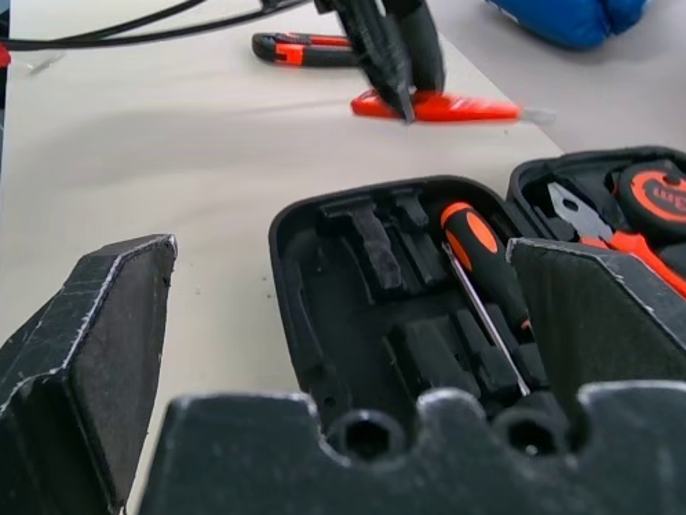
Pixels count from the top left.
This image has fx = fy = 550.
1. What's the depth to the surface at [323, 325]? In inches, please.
11.0 inches from the camera.
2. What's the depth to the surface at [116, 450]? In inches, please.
2.6 inches from the camera.
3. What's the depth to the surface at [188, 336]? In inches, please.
10.9 inches from the camera.
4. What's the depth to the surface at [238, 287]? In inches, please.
11.9 inches from the camera.
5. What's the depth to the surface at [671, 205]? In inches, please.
13.1 inches from the camera.
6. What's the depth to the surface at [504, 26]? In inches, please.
21.7 inches from the camera.
